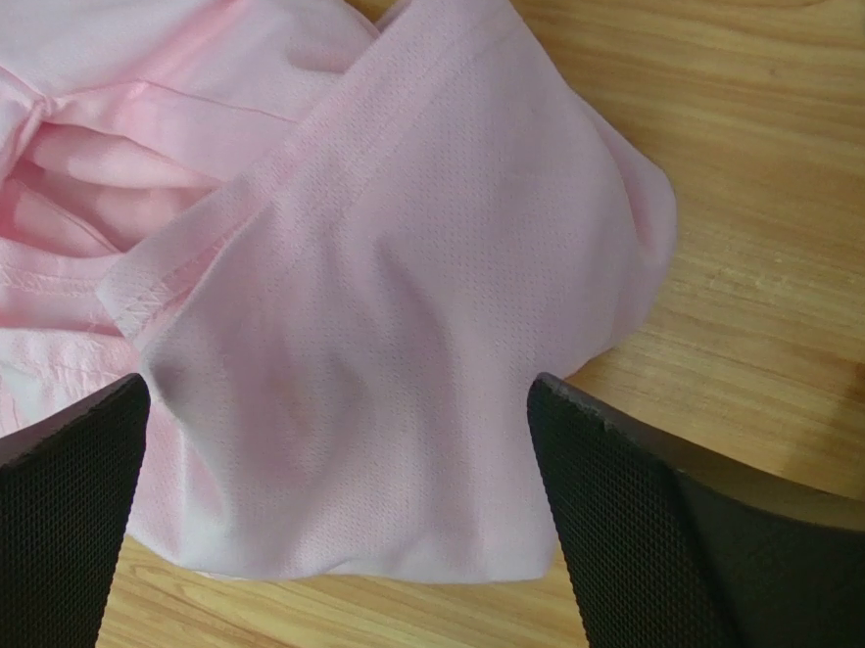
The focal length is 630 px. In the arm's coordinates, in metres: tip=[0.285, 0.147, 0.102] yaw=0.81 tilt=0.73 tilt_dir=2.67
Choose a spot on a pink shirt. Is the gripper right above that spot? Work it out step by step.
Pink shirt: pixel (359, 325)
Where the gripper would land: (355, 365)
Error right in the image ≈ 0.001 m
Error up in the image ≈ 0.011 m
Image right, in the arm's axes = (cos(yaw), sin(yaw)) = (cos(0.81), sin(0.81)) = (0.689, 0.724)
Image up, in the arm's axes = (-sin(yaw), cos(yaw)) = (-0.724, 0.689)
Move = error right × image right + error up × image up = 0.001 × (0.689, 0.724) + 0.011 × (-0.724, 0.689) = (-0.007, 0.008) m
Goal = tip + move = (0.285, 0.147) + (-0.007, 0.008) = (0.278, 0.155) m
Distance to move = √((-0.007)² + 0.008²) = 0.011 m
Lined up (within 0.02 m)? 0.011 < 0.02, so yes
